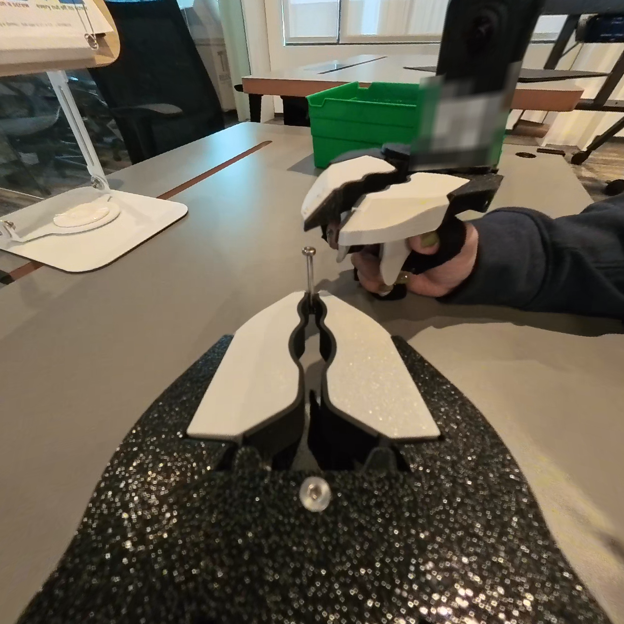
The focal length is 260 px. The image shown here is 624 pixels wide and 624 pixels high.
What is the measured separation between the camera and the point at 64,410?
6.81 inches

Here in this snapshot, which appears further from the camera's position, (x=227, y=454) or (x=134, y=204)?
(x=134, y=204)

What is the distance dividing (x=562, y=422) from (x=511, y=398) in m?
0.028

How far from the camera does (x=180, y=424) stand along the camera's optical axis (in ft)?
0.217

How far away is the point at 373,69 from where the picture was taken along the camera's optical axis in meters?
0.856

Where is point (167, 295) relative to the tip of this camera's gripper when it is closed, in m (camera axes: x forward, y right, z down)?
(0.105, -0.138, -0.006)

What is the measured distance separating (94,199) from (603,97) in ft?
9.671

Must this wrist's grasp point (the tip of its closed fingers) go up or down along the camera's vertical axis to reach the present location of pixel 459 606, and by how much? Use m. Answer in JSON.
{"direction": "down", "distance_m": 0.052}

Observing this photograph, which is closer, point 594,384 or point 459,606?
point 459,606

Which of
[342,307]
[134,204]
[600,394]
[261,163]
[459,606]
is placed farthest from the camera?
[261,163]

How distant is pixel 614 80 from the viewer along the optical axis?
1719 mm

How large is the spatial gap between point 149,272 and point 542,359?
36.0 cm

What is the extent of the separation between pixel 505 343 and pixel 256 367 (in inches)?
8.35

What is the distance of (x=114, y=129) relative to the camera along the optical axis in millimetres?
2693

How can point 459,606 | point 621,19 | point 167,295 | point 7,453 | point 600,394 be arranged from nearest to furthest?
point 459,606 → point 7,453 → point 600,394 → point 167,295 → point 621,19

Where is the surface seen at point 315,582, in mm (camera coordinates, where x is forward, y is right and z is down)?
(40, 1, 41)

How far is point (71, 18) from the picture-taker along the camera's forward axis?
28.2 centimetres

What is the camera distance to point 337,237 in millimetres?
113

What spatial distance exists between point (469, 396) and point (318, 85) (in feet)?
2.499

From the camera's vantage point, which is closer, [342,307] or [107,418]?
[342,307]

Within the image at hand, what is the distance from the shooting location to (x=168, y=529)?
4.5 cm

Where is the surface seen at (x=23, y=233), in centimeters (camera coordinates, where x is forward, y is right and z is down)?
(31.7, -34.9, -9.5)

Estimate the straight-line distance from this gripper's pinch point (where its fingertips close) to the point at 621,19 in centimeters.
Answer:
291.2

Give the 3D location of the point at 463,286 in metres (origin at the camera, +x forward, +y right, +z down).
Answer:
(0.226, 0.131, -0.022)

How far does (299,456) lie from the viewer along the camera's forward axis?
0.153 meters

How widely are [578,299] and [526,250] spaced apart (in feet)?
0.206

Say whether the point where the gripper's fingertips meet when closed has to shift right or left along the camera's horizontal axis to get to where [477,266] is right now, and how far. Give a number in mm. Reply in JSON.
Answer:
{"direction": "right", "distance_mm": 133}
